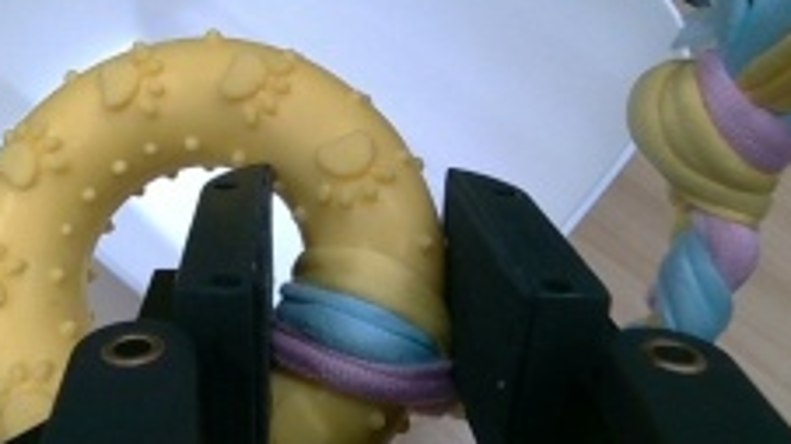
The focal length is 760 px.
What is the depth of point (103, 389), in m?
0.066
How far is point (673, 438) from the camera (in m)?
0.060
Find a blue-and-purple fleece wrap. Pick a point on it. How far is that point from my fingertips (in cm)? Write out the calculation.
Where the fingertips would meet: at (355, 264), depth ≈ 11.2 cm
Blue-and-purple fleece wrap: at (351, 344), depth ≈ 9.2 cm
Forward = object depth − fingertip depth = 9.2 − 11.2 = -2.0 cm
Right of the fingertips ≈ -0.2 cm
Down from the fingertips ≈ 0.8 cm
Total distance = √(forward² + right² + down²) = √((-2.0)² + (-0.2)² + 0.8²) = 2.2 cm
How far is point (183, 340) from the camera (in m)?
0.074
